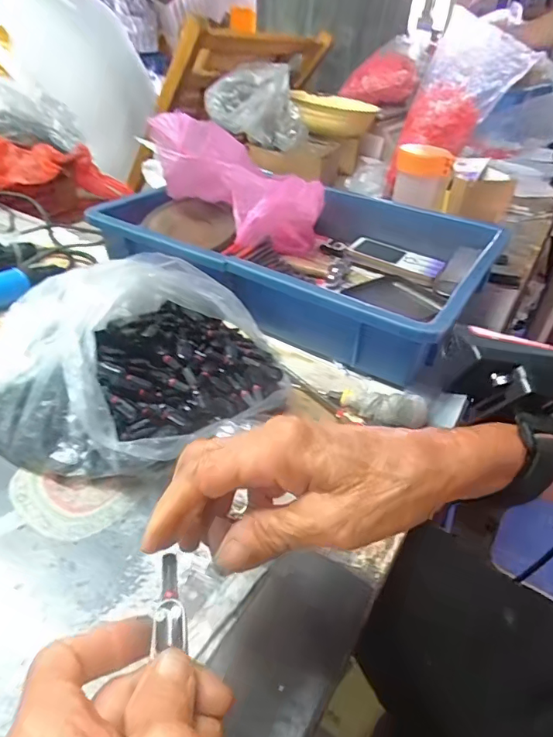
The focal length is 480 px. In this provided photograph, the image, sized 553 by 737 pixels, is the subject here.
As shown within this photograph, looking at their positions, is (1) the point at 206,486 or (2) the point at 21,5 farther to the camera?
(2) the point at 21,5

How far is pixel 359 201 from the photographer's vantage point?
0.639m

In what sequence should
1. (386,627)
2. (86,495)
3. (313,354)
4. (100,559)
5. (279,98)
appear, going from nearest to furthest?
(100,559) < (86,495) < (386,627) < (313,354) < (279,98)

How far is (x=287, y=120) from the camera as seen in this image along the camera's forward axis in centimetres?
83.3

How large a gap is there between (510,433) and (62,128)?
1.021 meters

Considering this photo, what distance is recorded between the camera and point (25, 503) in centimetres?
33.0

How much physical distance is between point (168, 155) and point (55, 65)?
113.0 cm

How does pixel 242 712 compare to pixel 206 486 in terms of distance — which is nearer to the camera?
pixel 206 486

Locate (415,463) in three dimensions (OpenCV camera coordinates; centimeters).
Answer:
(5.6, 3.8, 19.4)

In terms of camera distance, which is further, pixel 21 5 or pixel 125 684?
pixel 21 5

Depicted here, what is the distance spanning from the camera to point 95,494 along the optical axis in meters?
0.342

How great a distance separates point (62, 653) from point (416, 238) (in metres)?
0.597

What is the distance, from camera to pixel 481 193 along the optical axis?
2.511 ft

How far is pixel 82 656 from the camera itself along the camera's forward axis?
17.4 centimetres

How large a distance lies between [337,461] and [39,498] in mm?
241

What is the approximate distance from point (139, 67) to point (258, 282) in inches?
48.74

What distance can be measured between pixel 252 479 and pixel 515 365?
5.52 inches

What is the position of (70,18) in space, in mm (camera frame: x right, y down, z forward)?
(-542, -919, 1270)

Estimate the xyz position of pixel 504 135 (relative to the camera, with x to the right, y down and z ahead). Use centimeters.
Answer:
(57.8, -59.2, 122.5)

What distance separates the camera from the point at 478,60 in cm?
76.9

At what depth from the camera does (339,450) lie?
0.195 meters

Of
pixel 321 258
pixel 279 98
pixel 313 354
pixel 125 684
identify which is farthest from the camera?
pixel 279 98

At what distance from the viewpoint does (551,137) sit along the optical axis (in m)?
1.216
